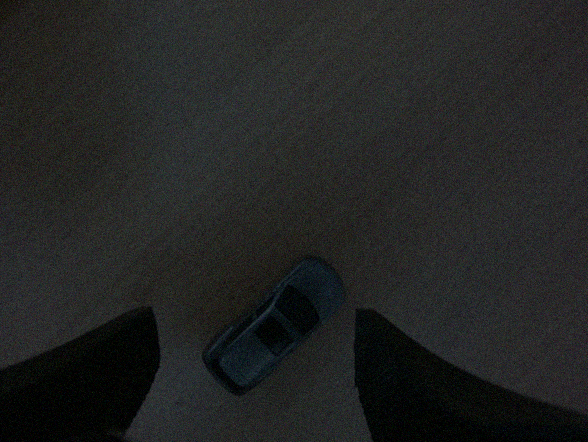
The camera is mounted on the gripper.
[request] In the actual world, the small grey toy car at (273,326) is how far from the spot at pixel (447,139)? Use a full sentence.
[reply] The segment joining the small grey toy car at (273,326) and the spot at pixel (447,139) has a length of 4.7 in.
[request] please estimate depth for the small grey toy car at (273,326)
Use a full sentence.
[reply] Looking through the camera, the small grey toy car at (273,326) is about 5.5 in away.
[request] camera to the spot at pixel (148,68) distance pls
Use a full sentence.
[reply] The spot at pixel (148,68) sits 6.4 in from the camera.
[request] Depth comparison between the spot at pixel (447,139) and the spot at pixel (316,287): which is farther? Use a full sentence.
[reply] Of the spot at pixel (447,139) and the spot at pixel (316,287), the camera is farther from the spot at pixel (447,139).
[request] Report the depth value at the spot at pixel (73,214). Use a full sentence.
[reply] Along the camera's viewing axis, the spot at pixel (73,214) is 6.2 in out.
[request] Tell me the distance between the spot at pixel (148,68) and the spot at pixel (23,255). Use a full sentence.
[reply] The actual distance between the spot at pixel (148,68) and the spot at pixel (23,255) is close to 3.9 in.
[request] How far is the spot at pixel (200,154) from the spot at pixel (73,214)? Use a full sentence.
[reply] The 3D distance between the spot at pixel (200,154) and the spot at pixel (73,214) comes to 2.4 in.
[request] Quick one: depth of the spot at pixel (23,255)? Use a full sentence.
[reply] The spot at pixel (23,255) lies at roughly 6.1 in from the camera.
